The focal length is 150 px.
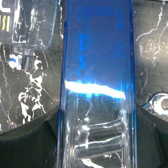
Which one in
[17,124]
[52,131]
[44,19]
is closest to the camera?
[52,131]

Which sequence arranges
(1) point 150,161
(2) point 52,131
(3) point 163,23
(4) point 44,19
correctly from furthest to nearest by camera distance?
(4) point 44,19 → (3) point 163,23 → (2) point 52,131 → (1) point 150,161

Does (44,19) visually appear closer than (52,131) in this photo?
No

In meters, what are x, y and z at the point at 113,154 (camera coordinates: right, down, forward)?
(0.023, 0.054, 0.112)

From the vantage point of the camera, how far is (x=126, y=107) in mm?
115

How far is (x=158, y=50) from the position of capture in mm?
208

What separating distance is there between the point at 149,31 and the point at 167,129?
0.175 m

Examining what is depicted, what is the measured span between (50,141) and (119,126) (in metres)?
0.051

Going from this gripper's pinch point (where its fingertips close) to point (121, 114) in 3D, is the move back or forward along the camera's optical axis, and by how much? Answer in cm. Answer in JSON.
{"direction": "back", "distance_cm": 3.3}

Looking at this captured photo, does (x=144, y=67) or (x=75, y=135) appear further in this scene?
(x=144, y=67)

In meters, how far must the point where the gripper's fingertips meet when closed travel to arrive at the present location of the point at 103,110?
0.031

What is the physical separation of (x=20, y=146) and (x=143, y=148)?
79 millimetres

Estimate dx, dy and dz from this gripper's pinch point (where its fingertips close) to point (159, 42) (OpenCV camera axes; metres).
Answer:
(0.094, -0.080, 0.058)

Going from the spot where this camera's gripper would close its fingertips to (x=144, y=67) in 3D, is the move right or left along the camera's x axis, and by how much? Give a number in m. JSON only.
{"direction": "right", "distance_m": 0.075}

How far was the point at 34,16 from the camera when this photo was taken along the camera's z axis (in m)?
0.211

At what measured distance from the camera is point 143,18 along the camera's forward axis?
21.0cm

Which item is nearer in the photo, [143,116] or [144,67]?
[143,116]

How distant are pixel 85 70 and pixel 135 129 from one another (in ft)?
0.195

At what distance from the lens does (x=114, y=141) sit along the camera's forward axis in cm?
11.3

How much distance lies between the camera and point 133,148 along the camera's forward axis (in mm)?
111

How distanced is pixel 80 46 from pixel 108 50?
2.3 cm

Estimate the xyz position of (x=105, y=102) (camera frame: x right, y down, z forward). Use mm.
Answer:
(17, 15, 118)

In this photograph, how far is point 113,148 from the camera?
113 mm

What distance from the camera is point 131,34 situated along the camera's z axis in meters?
0.122

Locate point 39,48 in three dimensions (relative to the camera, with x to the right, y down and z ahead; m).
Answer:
(-0.065, -0.053, 0.234)

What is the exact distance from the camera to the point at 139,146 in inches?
4.34

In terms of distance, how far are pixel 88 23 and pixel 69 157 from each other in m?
0.108
